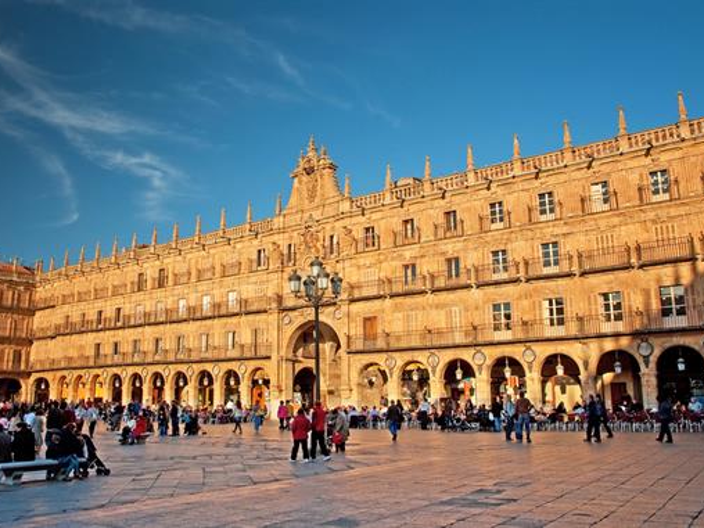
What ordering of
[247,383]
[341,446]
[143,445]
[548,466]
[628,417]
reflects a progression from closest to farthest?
[548,466], [341,446], [143,445], [628,417], [247,383]

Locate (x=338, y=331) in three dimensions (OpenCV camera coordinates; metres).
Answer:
(-0.80, 4.10, 41.71)

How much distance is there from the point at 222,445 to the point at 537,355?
60.5 ft

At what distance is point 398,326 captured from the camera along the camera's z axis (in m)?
39.4

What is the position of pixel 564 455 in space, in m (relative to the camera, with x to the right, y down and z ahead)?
(4.96, 4.46, 16.17)

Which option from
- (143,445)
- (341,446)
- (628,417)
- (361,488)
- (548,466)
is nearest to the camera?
(361,488)

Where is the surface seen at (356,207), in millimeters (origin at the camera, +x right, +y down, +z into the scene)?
(296, -3540, 43038)

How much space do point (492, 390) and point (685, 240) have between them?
481 inches

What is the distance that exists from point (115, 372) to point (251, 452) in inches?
1534

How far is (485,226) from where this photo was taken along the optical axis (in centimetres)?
3765

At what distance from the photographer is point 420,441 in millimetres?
22200

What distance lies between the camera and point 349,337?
4116 cm

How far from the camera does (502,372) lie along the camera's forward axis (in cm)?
3710

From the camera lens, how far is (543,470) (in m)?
12.9

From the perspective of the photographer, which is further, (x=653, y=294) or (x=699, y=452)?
(x=653, y=294)

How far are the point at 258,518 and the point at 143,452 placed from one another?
40.3ft

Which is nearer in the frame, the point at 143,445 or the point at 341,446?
the point at 341,446

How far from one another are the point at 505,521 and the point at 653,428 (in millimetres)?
21134

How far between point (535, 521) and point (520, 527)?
1.27 ft

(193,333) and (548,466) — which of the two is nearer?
(548,466)

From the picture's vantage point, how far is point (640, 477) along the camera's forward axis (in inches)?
454

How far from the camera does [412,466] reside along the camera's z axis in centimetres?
1412

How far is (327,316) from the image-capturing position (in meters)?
42.5
